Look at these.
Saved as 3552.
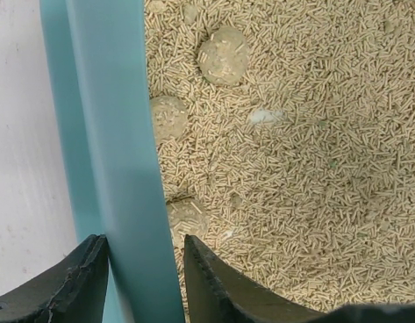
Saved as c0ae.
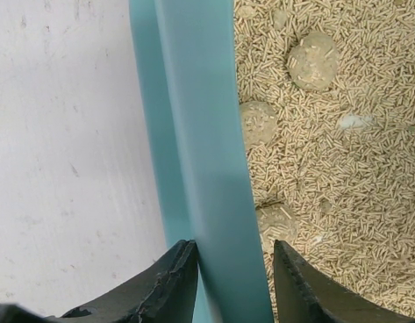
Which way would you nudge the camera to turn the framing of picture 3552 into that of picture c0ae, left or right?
Left

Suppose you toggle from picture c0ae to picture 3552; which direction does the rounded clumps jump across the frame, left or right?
Left

